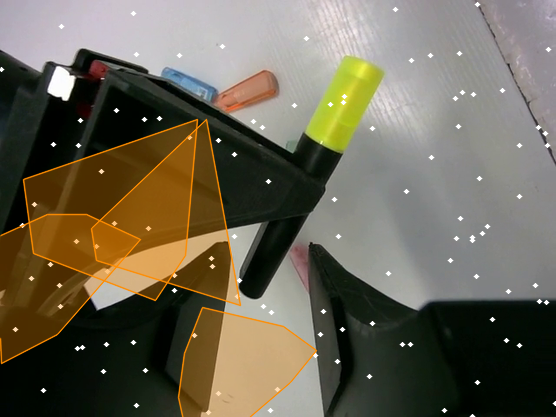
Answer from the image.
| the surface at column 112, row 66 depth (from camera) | 4.7 in |
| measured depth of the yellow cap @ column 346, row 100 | 4.5 in |
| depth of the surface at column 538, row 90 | 10.8 in |
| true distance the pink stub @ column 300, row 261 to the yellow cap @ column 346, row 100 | 11.7 in |
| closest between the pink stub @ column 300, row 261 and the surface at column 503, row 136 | the surface at column 503, row 136 |
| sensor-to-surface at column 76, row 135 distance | 4.5 in |
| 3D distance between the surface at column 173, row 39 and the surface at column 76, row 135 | 14.4 in |
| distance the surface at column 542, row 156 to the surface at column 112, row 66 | 12.8 in |
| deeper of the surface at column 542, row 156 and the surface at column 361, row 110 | the surface at column 542, row 156 |
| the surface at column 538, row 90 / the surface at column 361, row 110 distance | 9.7 in |
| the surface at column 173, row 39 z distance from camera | 16.7 in |
